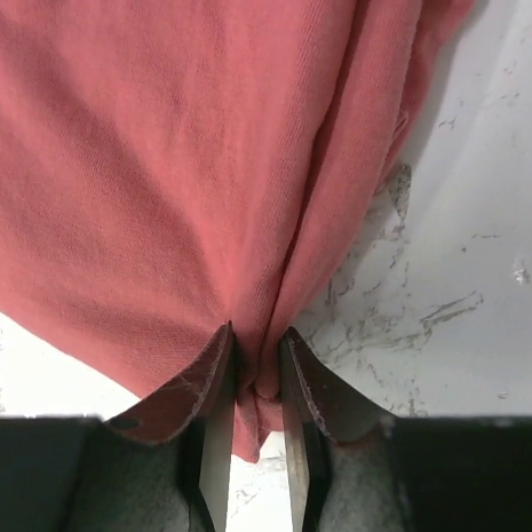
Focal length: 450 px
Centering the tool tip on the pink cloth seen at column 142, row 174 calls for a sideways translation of 4 centimetres left.
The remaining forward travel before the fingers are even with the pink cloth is 5 centimetres.
